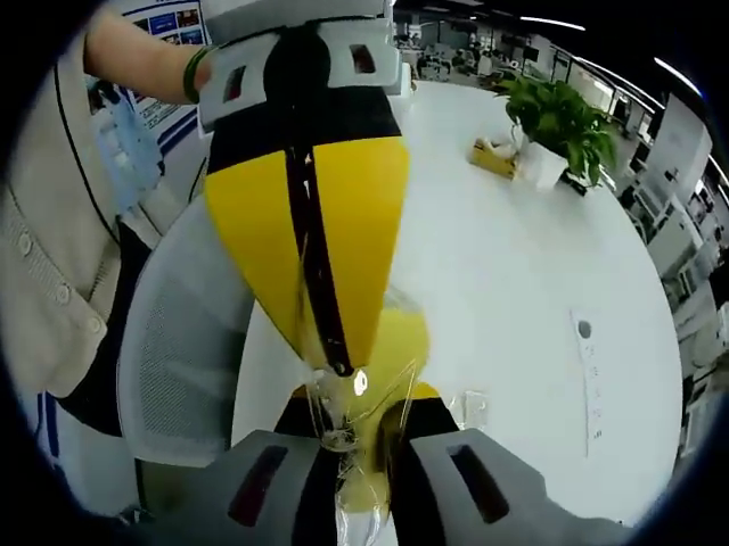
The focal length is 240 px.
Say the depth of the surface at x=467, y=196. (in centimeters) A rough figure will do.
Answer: 50
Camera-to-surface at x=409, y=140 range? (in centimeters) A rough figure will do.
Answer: 65
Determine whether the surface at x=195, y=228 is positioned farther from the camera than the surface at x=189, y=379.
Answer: yes
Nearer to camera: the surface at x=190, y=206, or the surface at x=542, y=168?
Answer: surface at x=190, y=206
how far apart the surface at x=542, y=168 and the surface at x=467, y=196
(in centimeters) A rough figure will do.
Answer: 26
